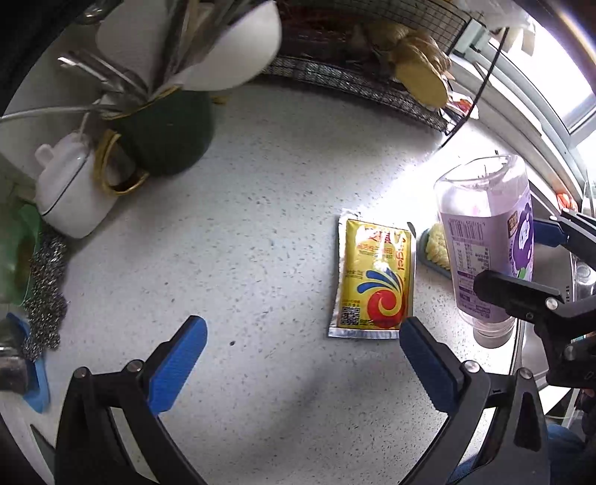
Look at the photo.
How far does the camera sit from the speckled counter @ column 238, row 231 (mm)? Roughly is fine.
152 millimetres

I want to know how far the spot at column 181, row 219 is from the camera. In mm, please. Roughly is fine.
149 millimetres

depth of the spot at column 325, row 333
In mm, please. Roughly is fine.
144 millimetres

